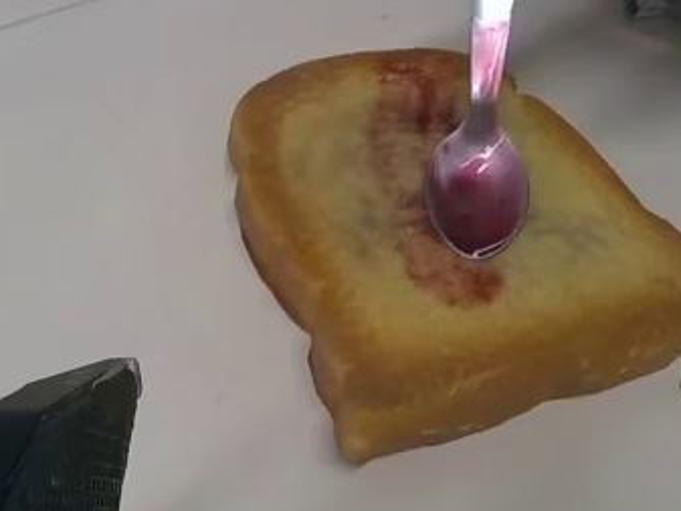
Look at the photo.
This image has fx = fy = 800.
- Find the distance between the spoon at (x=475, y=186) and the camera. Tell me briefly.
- Looks like 210 mm.
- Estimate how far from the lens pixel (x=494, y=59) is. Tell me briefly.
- Roughly 236 mm from the viewpoint.
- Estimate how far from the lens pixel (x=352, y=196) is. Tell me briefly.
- Approximately 225 mm.
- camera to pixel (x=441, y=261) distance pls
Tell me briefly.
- Depth: 209 mm.
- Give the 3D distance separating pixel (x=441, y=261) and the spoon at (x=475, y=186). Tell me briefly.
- 21 mm
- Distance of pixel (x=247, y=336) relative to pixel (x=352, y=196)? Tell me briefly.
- approx 48 mm
